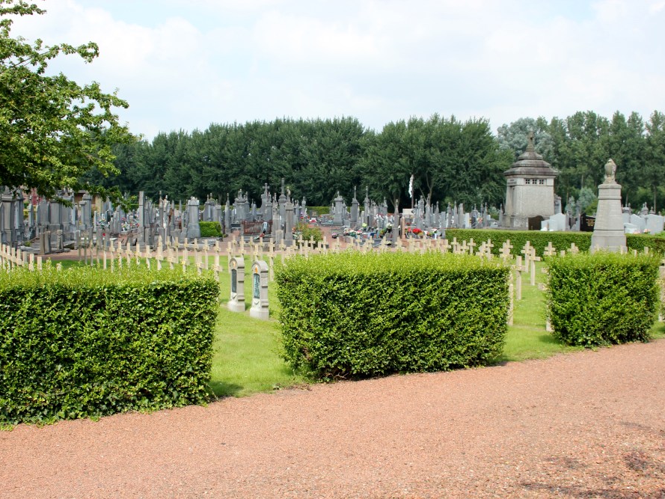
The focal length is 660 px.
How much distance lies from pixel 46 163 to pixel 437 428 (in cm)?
1406

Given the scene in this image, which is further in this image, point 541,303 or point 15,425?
point 541,303

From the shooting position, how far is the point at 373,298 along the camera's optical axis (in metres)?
7.22

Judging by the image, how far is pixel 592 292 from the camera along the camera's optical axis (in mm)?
9118

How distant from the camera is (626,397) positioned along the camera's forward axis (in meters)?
6.37

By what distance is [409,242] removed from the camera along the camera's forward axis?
2267cm

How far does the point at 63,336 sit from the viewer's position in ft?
18.7

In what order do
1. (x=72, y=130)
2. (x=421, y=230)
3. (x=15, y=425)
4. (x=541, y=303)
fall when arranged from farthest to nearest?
1. (x=421, y=230)
2. (x=72, y=130)
3. (x=541, y=303)
4. (x=15, y=425)

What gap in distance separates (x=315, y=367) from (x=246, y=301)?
22.7ft

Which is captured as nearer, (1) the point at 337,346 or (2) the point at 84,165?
(1) the point at 337,346

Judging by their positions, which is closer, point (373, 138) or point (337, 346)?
point (337, 346)

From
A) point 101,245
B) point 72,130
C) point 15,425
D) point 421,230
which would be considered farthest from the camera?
point 421,230

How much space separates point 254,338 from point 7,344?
15.7 feet

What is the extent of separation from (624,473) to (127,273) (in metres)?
4.55

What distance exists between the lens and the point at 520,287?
13733 millimetres

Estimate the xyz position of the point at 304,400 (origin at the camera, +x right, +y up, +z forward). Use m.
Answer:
(-0.27, -1.49, 6.50)

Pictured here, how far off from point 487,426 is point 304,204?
42133 mm

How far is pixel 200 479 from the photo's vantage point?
14.6 feet

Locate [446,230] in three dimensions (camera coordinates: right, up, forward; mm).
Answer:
(4816, 793, 27877)

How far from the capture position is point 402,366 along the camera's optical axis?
7.52 m

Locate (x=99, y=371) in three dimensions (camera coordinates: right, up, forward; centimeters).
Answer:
(-205, -107, 582)

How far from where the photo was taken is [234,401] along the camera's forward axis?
6.49 meters

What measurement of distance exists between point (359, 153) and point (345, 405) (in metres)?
56.6
